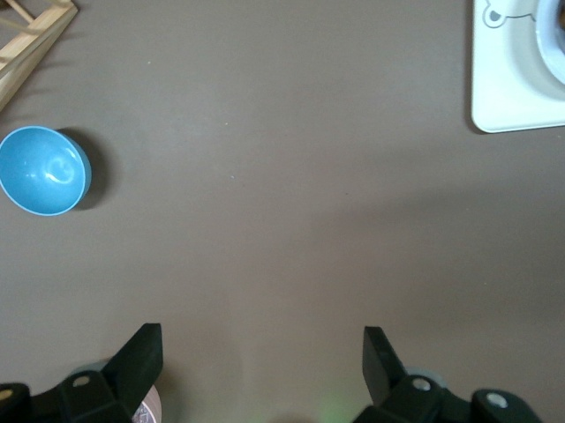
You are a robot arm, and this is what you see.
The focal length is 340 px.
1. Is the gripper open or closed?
Open
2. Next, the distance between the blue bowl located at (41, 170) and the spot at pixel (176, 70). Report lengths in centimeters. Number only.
27.1
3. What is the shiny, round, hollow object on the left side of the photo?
A bowl
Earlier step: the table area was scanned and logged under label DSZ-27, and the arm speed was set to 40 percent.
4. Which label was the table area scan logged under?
The table area scan was logged under label DSZ-27.
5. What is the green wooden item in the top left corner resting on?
The wooden item in the top left corner is a pale natural wood colour, not green, and it is on the grey surface.
